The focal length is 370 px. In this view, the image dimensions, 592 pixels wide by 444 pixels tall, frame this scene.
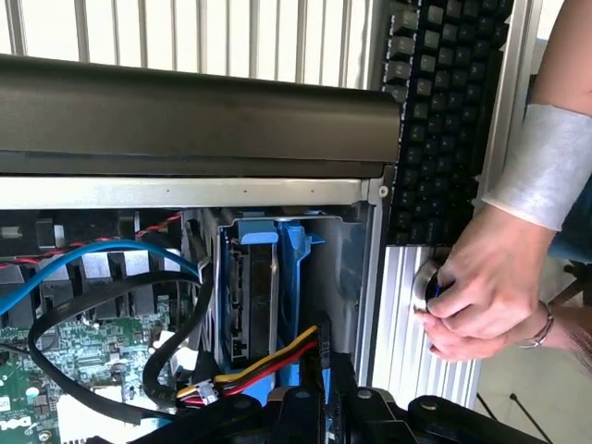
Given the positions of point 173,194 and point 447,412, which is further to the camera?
point 173,194

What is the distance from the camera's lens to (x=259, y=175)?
14.2 cm

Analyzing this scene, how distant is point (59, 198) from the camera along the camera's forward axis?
122mm

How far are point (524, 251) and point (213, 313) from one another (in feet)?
0.86

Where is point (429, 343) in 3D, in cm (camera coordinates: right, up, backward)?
(15.9, -13.9, -42.7)

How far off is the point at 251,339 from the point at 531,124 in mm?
280

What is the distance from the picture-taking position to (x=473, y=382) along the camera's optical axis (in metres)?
0.47

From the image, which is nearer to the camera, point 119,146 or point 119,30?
point 119,146

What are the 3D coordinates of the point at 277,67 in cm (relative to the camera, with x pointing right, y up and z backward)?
(-1.5, 13.3, -30.2)

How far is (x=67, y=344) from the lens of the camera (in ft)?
0.91

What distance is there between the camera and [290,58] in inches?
11.97

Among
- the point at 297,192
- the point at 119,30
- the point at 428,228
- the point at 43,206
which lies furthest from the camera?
the point at 428,228

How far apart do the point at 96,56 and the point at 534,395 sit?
8.024 feet

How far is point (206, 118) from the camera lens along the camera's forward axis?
0.428ft

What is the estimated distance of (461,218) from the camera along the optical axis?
36.1cm

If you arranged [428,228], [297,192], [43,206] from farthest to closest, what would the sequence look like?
1. [428,228]
2. [297,192]
3. [43,206]

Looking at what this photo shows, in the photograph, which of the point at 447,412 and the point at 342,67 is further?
the point at 342,67

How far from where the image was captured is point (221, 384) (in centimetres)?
15.2

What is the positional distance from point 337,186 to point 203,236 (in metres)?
0.10

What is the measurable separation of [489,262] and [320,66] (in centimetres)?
22.5

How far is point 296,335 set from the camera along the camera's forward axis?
20.8 cm

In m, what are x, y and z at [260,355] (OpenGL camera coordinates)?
(-0.017, -0.064, -0.180)

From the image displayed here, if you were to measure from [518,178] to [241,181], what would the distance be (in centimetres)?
25.9
